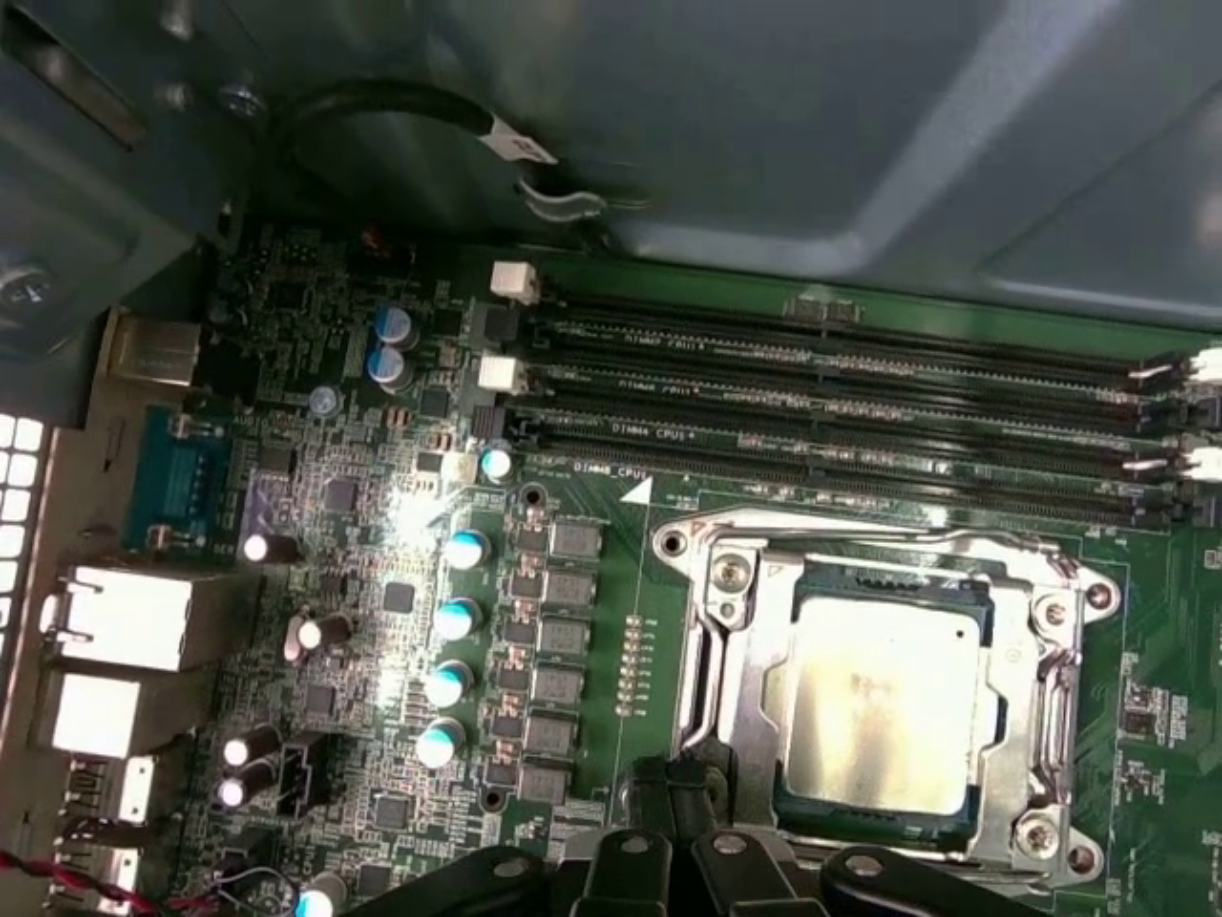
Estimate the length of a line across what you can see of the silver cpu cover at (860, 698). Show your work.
Real size ≈ 8.3 cm
Opposite edges: (684, 683), (1074, 718)
Size in pixels = √((1074 − 684)² + (718 − 683)²) = 392 px
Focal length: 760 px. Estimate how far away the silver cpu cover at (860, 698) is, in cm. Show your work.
Depth = focal length × real size ÷ size in pixels = 760 × 8.3 ÷ 392 = 16.1 cm
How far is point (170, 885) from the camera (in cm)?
16.2
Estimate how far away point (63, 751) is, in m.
0.147
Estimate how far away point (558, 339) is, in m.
0.167
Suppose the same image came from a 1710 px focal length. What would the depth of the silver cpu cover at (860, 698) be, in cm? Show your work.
Depth = focal length × real size ÷ size in pixels = 1710 × 8.3 ÷ 392 = 36.2 cm
